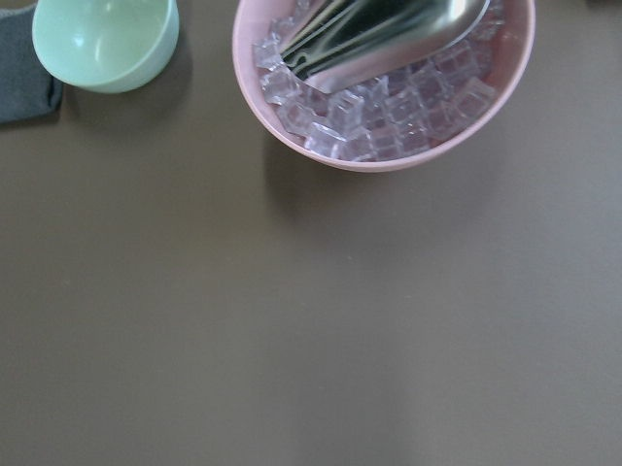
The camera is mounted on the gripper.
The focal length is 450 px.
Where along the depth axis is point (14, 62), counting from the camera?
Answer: 0.462 metres
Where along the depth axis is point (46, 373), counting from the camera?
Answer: 0.396 metres
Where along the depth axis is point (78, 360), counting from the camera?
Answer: 0.392 metres
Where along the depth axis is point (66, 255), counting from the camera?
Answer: 0.414 metres
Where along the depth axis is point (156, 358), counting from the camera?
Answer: 0.376 metres
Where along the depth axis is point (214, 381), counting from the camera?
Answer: 0.363 metres
